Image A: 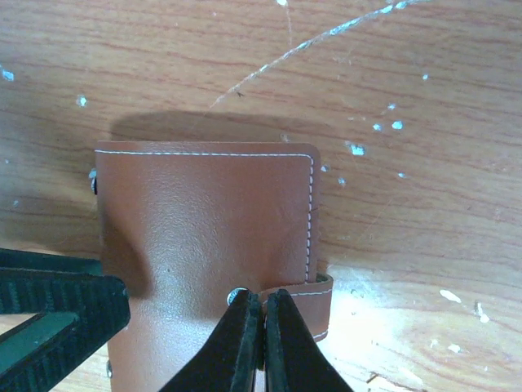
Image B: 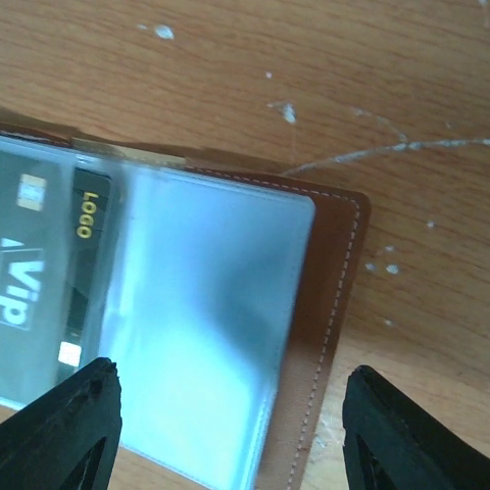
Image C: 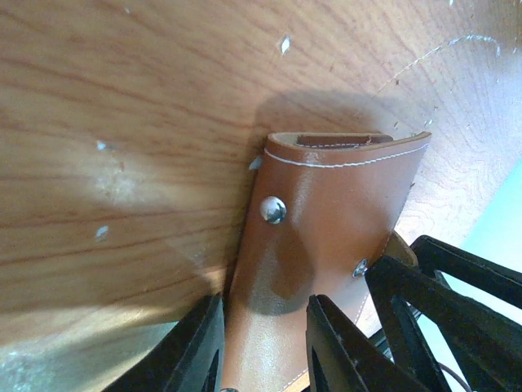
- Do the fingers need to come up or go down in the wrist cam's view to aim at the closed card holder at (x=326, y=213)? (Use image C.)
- up
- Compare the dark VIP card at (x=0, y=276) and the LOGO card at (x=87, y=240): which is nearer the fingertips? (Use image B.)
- the LOGO card
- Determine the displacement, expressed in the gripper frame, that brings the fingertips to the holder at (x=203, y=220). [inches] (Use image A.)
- 0.8 inches to the left, 0.7 inches up, 0.7 inches forward
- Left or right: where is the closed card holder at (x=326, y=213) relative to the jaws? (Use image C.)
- right
